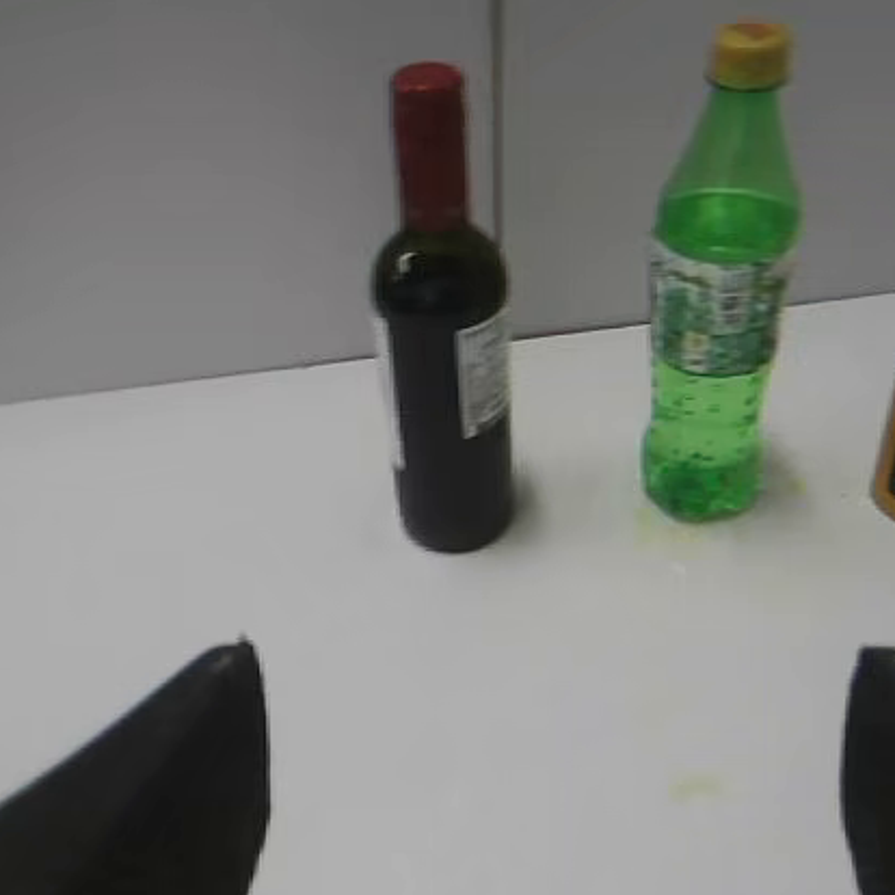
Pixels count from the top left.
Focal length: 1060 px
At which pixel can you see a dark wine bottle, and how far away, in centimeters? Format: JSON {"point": [446, 368], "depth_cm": 45.7}
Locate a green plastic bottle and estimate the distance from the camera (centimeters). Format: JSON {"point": [723, 323], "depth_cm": 47.0}
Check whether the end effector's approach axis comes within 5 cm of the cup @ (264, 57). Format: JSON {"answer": null}
